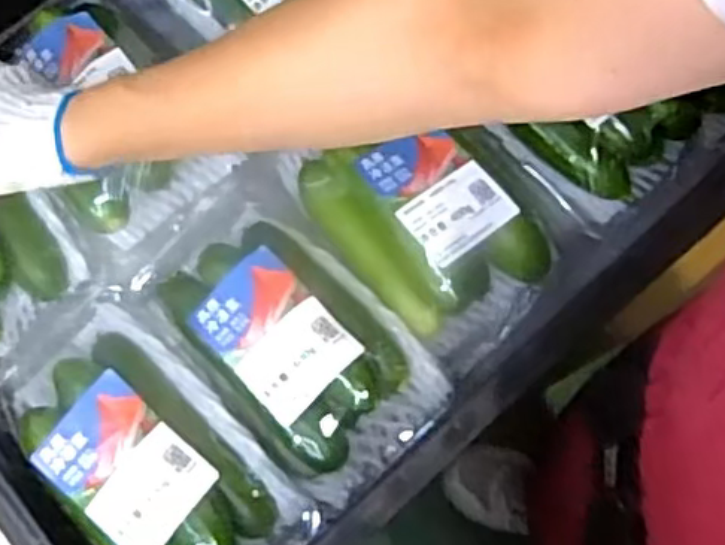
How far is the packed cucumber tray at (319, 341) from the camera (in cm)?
49.6
